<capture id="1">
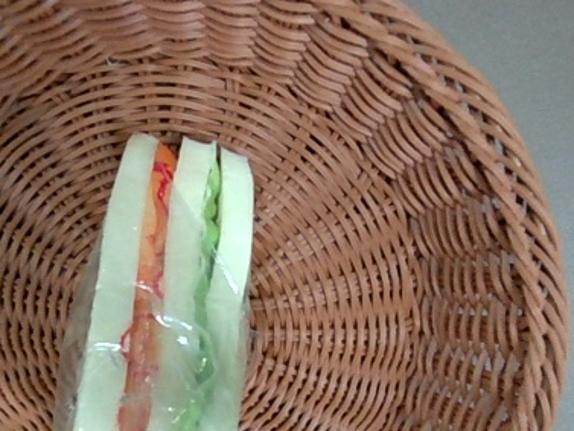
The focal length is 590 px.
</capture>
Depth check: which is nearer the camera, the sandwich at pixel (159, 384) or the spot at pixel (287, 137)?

The sandwich at pixel (159, 384)

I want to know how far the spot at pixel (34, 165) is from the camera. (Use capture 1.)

Around 23.3 cm

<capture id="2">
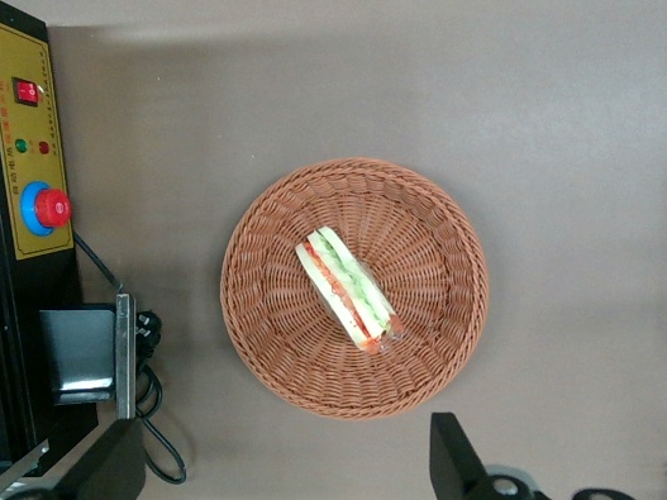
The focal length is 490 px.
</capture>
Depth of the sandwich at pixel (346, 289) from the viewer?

Around 49.8 cm

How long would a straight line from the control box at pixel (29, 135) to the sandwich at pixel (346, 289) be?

Around 36.5 cm

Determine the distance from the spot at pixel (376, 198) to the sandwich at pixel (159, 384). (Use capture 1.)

Around 12.3 cm

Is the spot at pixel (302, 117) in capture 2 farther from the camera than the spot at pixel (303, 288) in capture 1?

Yep

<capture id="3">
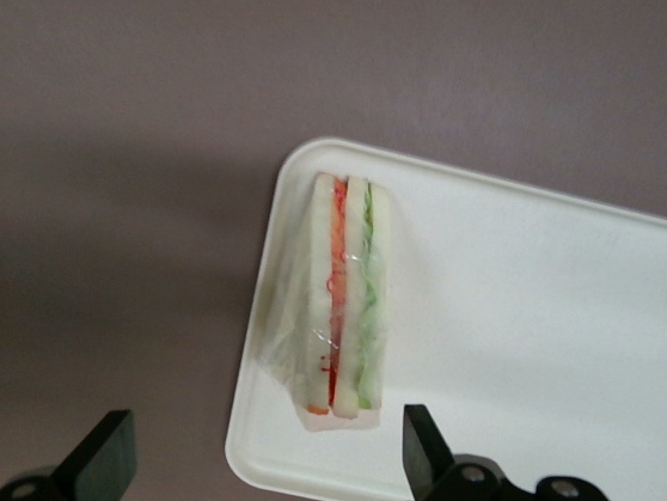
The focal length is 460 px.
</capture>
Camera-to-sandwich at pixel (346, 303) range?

Around 25.3 cm

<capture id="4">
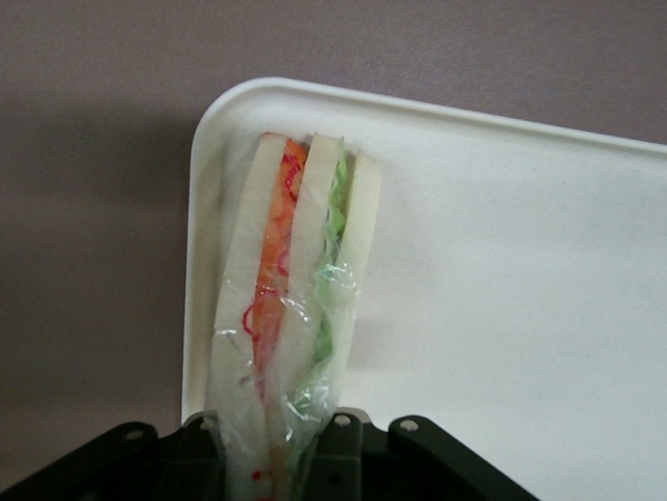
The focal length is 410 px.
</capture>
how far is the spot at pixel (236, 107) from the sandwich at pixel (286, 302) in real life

Around 8.8 cm

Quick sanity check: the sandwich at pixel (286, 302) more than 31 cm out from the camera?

Nope

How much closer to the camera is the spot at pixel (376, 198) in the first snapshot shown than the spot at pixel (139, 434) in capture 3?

10.9 cm

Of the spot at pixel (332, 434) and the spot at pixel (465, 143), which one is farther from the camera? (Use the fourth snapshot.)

The spot at pixel (465, 143)

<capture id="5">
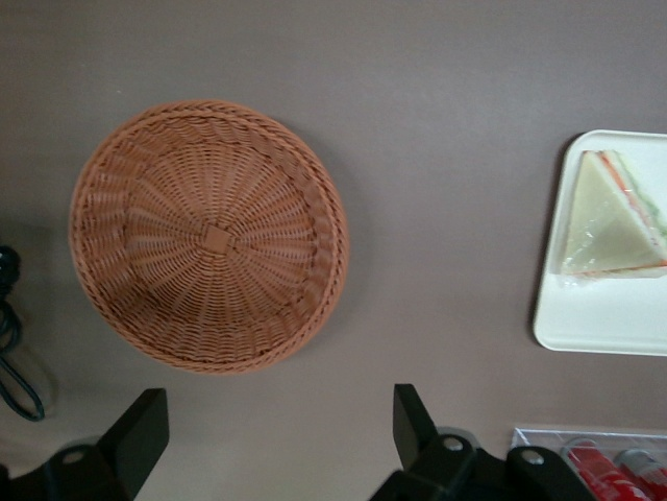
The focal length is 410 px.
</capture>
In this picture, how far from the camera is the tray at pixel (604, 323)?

Around 50.6 cm

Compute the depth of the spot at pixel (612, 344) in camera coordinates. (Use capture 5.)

Around 51.2 cm

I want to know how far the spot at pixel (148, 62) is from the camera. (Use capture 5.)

Around 43.3 cm

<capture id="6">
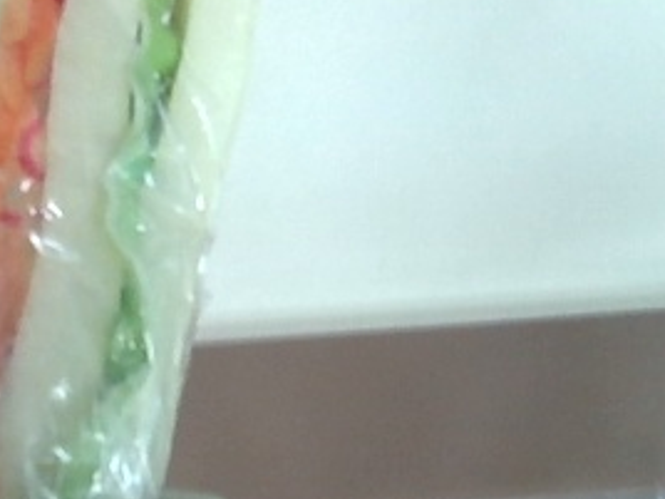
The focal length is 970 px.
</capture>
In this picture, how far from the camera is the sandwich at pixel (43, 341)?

Around 12.0 cm

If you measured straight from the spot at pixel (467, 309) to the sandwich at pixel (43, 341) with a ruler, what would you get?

Around 35.6 cm

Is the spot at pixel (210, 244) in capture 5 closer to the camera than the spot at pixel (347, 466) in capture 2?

Yep

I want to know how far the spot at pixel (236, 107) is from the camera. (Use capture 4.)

Around 16.5 cm

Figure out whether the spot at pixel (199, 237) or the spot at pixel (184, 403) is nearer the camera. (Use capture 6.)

The spot at pixel (199, 237)

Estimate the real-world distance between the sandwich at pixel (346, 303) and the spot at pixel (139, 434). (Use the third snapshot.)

Around 21.9 cm

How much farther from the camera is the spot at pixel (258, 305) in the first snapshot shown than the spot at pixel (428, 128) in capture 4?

6.9 cm

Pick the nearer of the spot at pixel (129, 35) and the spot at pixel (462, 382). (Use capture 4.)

The spot at pixel (129, 35)

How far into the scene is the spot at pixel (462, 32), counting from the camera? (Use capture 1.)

Around 25.6 cm

